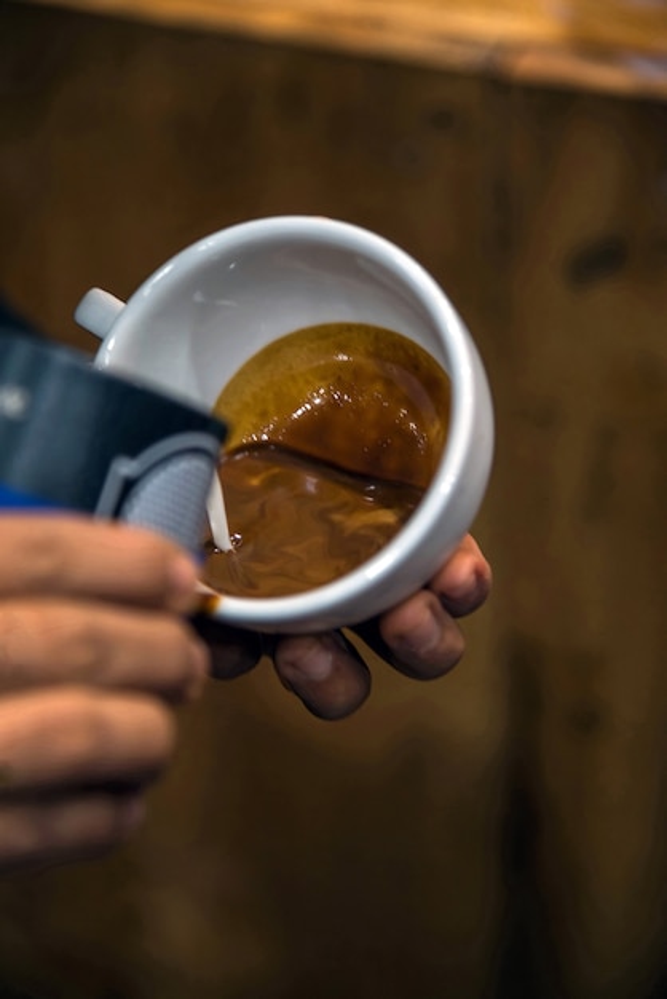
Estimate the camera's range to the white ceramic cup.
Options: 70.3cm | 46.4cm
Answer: 46.4cm
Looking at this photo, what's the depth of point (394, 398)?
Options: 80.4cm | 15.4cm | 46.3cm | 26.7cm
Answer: 46.3cm
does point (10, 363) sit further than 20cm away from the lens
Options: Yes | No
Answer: Yes
